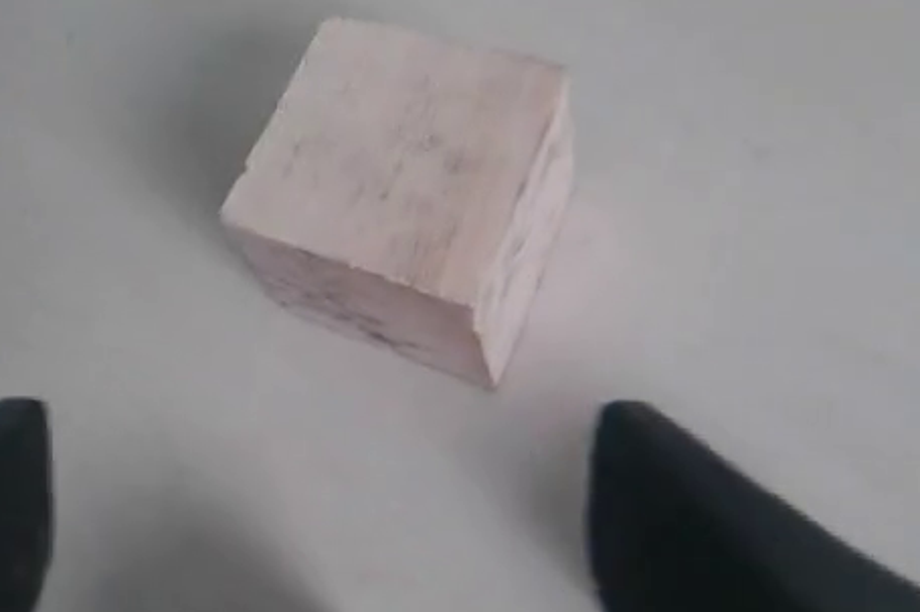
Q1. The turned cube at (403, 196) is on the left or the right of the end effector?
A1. right

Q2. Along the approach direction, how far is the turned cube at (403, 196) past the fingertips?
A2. about 143 mm

